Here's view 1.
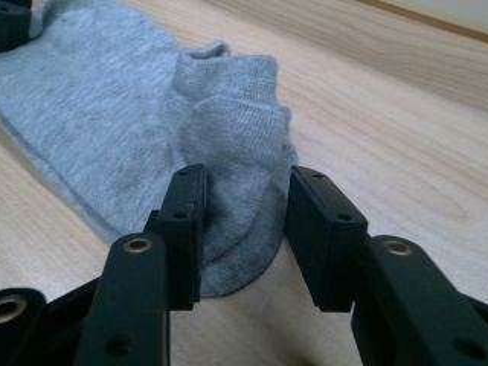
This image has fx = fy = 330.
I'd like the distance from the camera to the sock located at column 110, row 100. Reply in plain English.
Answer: The distance from the camera to the sock located at column 110, row 100 is 12.6 centimeters.
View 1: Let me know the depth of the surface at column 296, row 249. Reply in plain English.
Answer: Seen from the camera, the surface at column 296, row 249 lies at a depth of 9.2 centimeters.
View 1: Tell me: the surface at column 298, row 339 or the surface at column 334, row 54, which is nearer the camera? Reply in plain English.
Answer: Between the surface at column 298, row 339 and the surface at column 334, row 54, the lens is nearest to the surface at column 298, row 339.
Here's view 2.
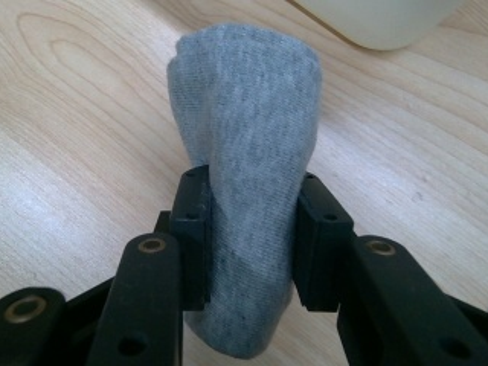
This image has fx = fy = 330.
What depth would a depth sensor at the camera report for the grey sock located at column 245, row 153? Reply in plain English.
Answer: The range from the camera to the grey sock located at column 245, row 153 is 8.2 centimeters.
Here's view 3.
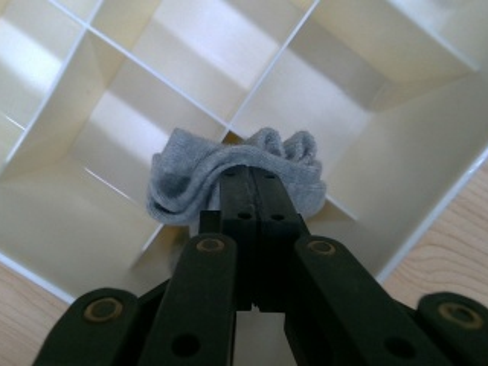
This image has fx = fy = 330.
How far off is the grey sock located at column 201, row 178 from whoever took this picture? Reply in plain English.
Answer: The distance between the lens and the grey sock located at column 201, row 178 is 9.5 centimeters.
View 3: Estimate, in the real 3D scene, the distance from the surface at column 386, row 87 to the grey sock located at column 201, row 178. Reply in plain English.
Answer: Going straight from the surface at column 386, row 87 to the grey sock located at column 201, row 178 covers 11.1 centimeters.
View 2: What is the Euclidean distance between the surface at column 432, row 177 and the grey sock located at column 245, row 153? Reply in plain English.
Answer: The distance of the surface at column 432, row 177 from the grey sock located at column 245, row 153 is about 11.1 centimeters.
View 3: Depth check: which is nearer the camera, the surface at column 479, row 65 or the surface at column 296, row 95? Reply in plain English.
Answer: Between the surface at column 479, row 65 and the surface at column 296, row 95, the one more in the foreground is the surface at column 479, row 65.
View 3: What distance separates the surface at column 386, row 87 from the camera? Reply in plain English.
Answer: The distance from the camera to the surface at column 386, row 87 comes out to 16.0 centimeters.
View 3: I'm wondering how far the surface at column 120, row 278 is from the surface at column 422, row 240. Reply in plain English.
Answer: The 3D distance between the surface at column 422, row 240 and the surface at column 120, row 278 comes to 15.2 centimeters.
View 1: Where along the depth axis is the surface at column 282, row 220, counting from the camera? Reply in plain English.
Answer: The camera sees the surface at column 282, row 220 at a depth of 9.6 centimeters.
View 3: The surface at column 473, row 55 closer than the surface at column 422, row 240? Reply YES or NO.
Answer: YES.
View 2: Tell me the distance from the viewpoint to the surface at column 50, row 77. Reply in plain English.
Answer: The surface at column 50, row 77 sits 14.7 centimeters from the camera.
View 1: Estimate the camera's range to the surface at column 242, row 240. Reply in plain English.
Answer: The depth at the surface at column 242, row 240 is 9.2 centimeters.
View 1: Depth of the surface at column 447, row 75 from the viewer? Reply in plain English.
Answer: From the lens, the surface at column 447, row 75 is about 14.4 centimeters away.
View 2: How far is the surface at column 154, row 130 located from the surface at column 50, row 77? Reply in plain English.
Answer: The surface at column 50, row 77 lies at a distance from the surface at column 154, row 130 of about 5.5 centimeters.
